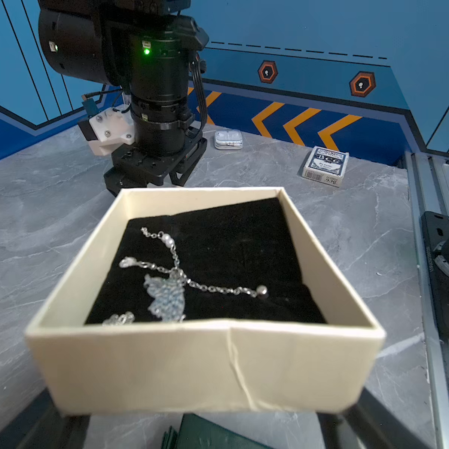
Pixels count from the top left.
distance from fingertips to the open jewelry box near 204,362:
1.6 in.
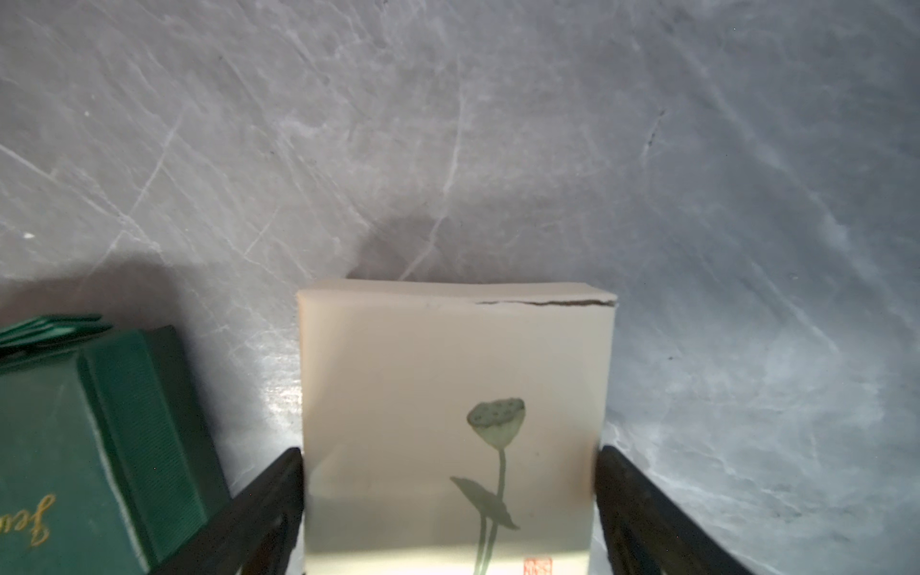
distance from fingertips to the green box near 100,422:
3.8 in.
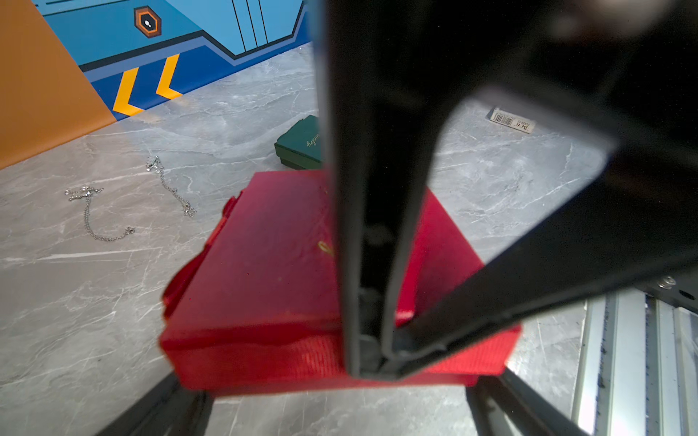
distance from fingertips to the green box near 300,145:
11.1 in.
